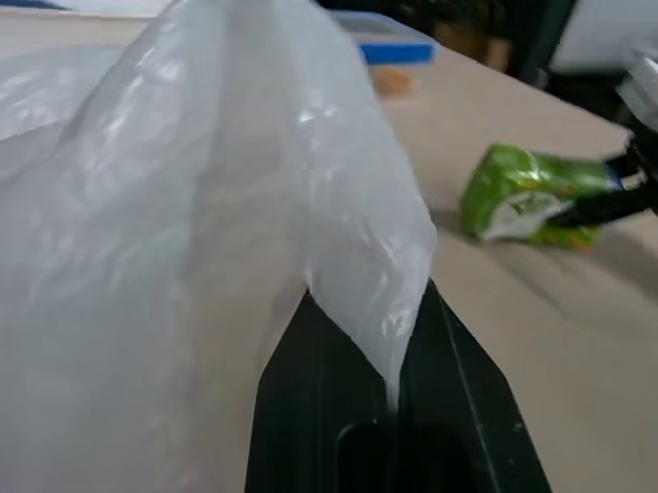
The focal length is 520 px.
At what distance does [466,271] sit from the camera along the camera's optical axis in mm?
334

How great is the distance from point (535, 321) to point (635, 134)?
137 mm

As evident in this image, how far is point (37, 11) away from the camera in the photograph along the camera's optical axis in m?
0.397

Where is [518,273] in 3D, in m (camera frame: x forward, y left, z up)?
(0.344, -0.125, -0.017)

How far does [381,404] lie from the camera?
5.6 cm

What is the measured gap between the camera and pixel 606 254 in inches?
15.17

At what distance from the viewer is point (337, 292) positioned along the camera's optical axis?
6.4 centimetres

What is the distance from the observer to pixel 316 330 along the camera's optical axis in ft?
0.209

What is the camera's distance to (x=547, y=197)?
0.349 m

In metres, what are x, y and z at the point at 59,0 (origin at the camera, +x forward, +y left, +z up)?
(0.470, 0.257, 0.236)

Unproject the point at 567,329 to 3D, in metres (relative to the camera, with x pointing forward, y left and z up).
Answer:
(0.306, -0.139, -0.049)

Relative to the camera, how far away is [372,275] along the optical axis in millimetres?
62

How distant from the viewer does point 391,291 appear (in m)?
0.062
